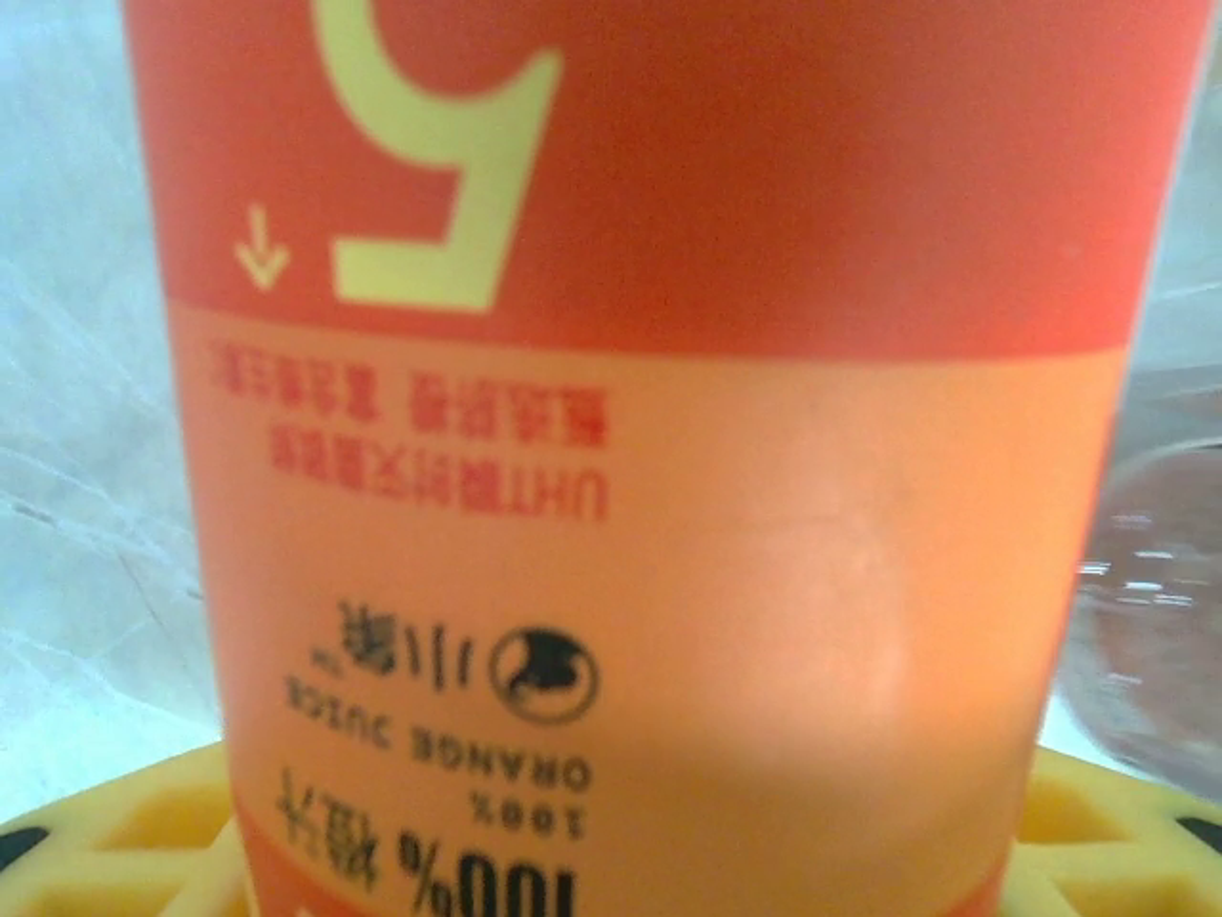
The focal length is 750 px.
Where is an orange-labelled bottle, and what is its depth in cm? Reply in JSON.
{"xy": [650, 480], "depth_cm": 4.1}
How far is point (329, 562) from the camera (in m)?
0.046
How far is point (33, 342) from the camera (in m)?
0.104
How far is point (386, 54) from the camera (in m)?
0.039
